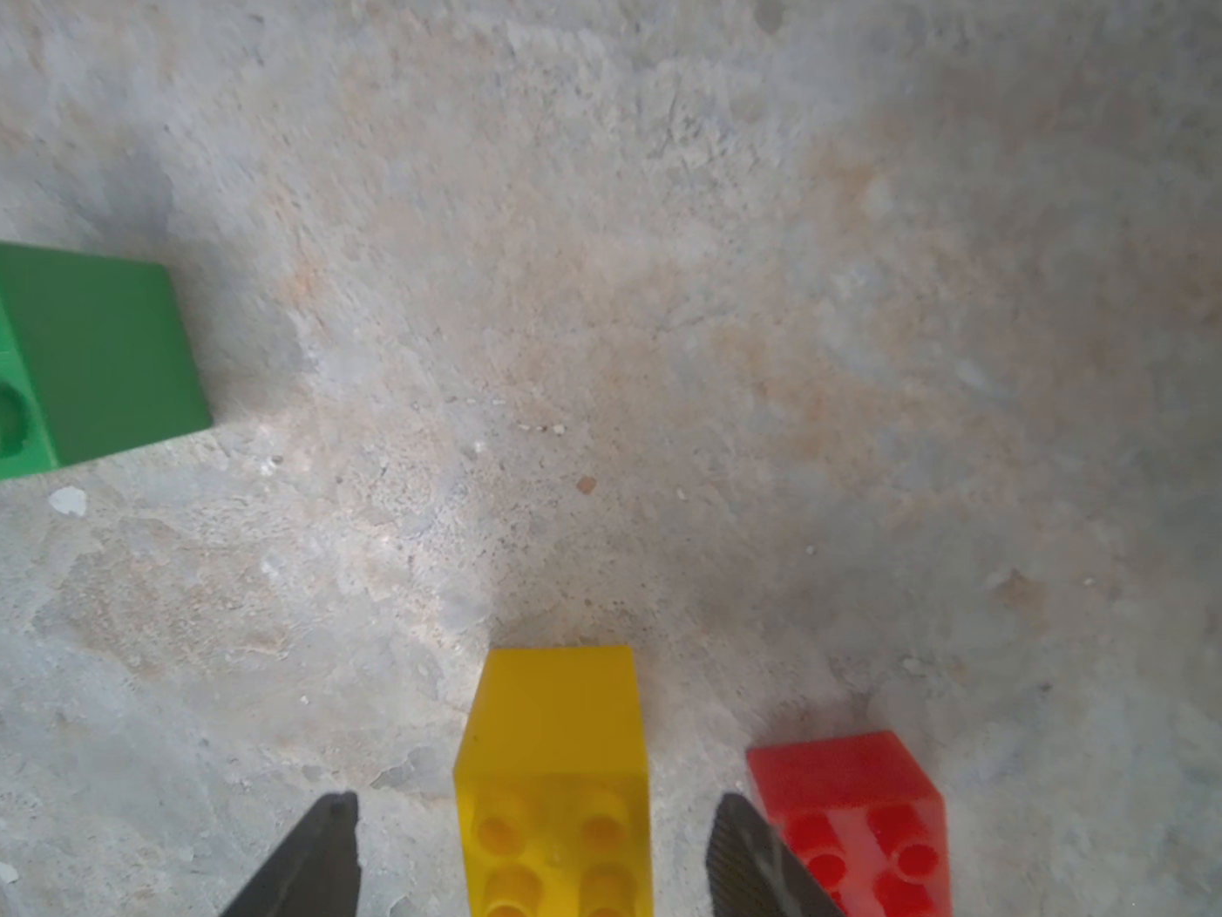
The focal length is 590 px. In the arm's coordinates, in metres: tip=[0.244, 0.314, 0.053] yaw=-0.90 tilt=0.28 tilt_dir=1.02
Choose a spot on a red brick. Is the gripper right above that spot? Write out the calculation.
Red brick: at (856, 835)
Where the gripper would land: (534, 816)
Offset right in the picture ≈ 0.060 m
Offset up in the picture ≈ -0.017 m
Picture right, in the arm's axes = (cos(yaw), sin(yaw)) = (cos(-0.90), sin(-0.90)) = (0.622, -0.783)
Picture up, in the arm's axes = (-sin(yaw), cos(yaw)) = (0.783, 0.622)
Move = offset right × picture right + offset up × picture up = 0.060 × (0.622, -0.783) + (-0.017) × (0.783, 0.622) = (0.024, -0.058) m
New position = tip + move = (0.244, 0.314) + (0.024, -0.058) = (0.268, 0.256) m
Length of the move = √(0.024² + (-0.058)²) = 0.063 m
Lined up (within 0.02 m)? 0.063 ≥ 0.02, so no
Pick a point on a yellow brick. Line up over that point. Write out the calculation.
Yellow brick: at (553, 791)
Where the gripper would land: (534, 816)
Offset right in the picture ≈ 0.003 m
Offset up in the picture ≈ 0.005 m
Picture right, in the arm's axes = (cos(yaw), sin(yaw)) = (cos(-0.90), sin(-0.90)) = (0.622, -0.783)
Picture up, in the arm's axes = (-sin(yaw), cos(yaw)) = (0.783, 0.622)
Move = offset right × picture right + offset up × picture up = 0.003 × (0.622, -0.783) + 0.005 × (0.783, 0.622) = (0.006, 0.001) m
New position = tip + move = (0.244, 0.314) + (0.006, 0.001) = (0.250, 0.315) m
Length of the move = √(0.006² + 0.001²) = 0.006 m
Lined up before moving (within 0.02 m)? 0.006 < 0.02, so yes
